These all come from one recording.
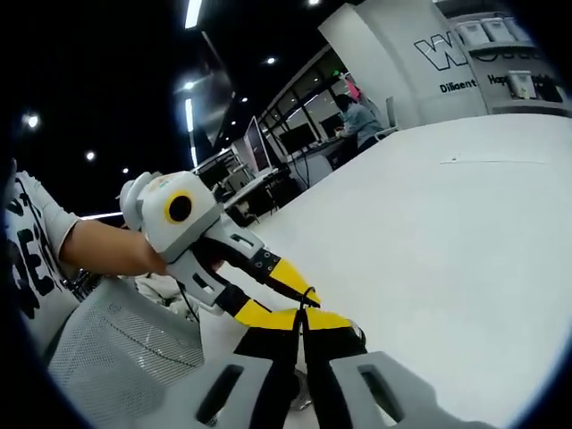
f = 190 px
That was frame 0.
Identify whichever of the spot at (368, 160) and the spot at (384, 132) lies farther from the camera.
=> the spot at (384, 132)
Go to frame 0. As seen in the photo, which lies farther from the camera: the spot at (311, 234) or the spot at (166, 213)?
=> the spot at (311, 234)
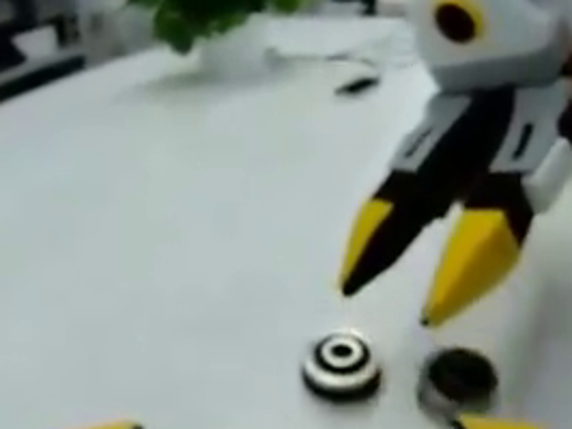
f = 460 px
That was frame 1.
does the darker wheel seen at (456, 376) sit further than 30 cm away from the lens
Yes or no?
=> no
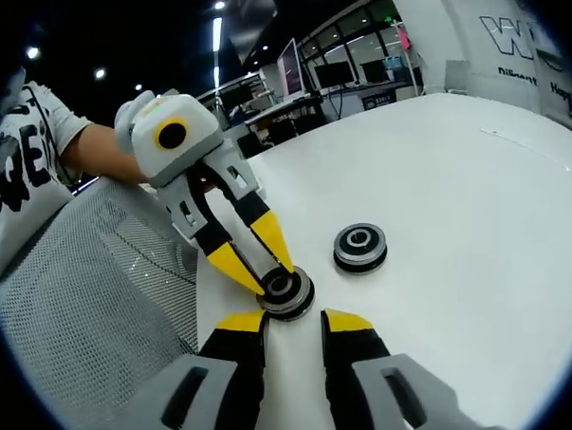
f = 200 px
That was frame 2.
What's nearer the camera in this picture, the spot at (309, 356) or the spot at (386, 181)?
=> the spot at (309, 356)
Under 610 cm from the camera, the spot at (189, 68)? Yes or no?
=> yes
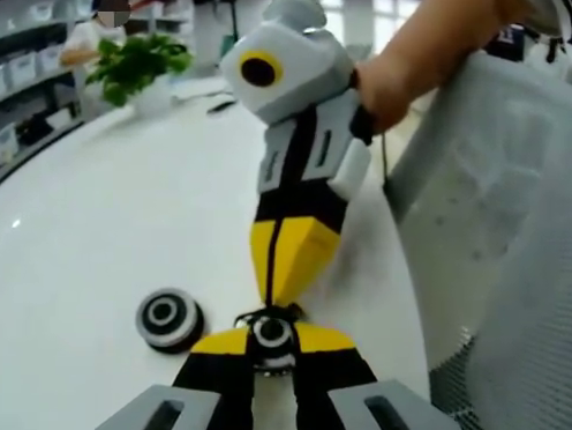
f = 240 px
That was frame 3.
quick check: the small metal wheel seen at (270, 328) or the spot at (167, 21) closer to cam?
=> the small metal wheel seen at (270, 328)
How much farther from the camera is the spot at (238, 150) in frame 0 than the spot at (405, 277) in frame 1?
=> 436.1 cm
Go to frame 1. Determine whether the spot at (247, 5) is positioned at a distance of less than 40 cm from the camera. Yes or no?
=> no
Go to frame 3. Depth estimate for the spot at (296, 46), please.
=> 11.9 cm
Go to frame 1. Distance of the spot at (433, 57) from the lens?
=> 22.4 cm
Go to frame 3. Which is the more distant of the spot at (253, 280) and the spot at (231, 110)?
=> the spot at (231, 110)
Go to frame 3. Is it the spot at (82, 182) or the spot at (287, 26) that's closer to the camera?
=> the spot at (287, 26)
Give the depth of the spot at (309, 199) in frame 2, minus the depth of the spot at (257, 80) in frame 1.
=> -60.1 cm
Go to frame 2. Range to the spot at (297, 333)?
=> 12.0 cm
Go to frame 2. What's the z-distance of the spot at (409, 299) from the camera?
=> 10.6 cm
